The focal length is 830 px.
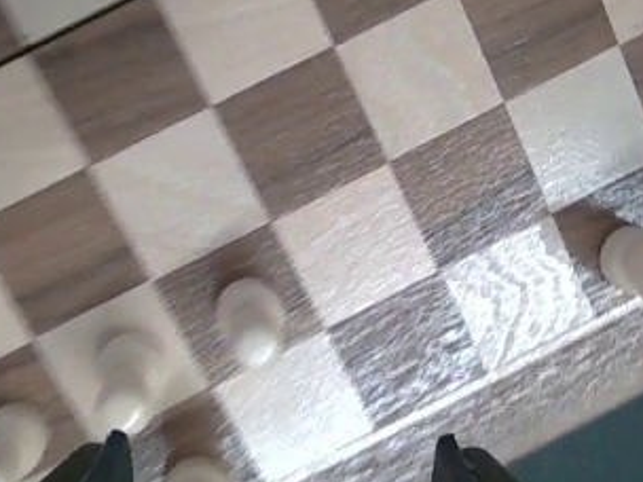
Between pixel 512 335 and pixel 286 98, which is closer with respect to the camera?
pixel 286 98

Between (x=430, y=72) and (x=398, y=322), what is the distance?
6.0 centimetres

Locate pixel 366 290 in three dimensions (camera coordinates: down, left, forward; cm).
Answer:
(1.2, -1.1, 20.0)

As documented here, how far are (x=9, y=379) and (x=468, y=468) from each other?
0.137 meters

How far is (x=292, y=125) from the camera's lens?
0.188m

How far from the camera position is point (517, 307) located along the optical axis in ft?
0.679

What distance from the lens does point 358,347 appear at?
20.3 centimetres

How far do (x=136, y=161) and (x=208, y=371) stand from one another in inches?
2.07

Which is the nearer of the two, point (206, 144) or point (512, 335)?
point (206, 144)

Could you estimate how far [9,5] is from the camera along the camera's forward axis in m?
0.172

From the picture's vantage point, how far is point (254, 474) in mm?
206

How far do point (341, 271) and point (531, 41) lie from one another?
0.227 feet

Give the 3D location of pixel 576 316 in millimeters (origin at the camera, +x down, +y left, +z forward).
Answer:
(18, -63, 210)

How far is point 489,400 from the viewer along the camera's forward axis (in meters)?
0.211

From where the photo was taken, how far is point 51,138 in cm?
18.0

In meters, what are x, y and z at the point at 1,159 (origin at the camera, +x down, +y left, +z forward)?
(-0.018, 0.071, 0.179)

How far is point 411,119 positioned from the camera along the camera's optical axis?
0.192 m

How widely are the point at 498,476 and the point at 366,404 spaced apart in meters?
0.125

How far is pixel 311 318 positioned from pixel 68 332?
0.186 feet

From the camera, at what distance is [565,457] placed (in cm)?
24.6
